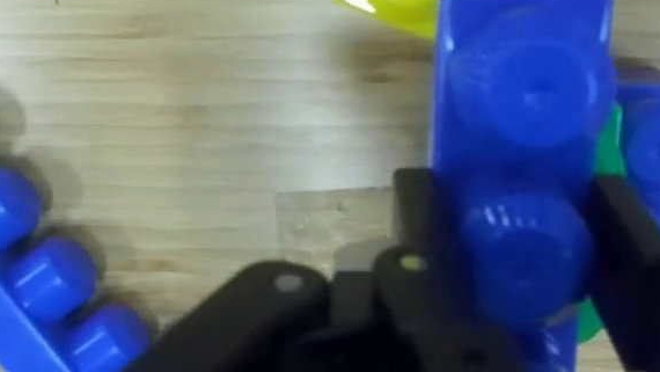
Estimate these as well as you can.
Camera-to-held block near (523, 70) range? Answer in a sentence.
Answer: Along the camera's viewing axis, the held block near (523, 70) is 0.140 m out.
Range to the point at (294, 131)? Answer in a sentence.
Answer: Measured from the camera, the point at (294, 131) is 0.307 m away.
Is the point at (256, 181) more remote from the camera than the point at (462, 0)? Answer yes or no.
Answer: yes
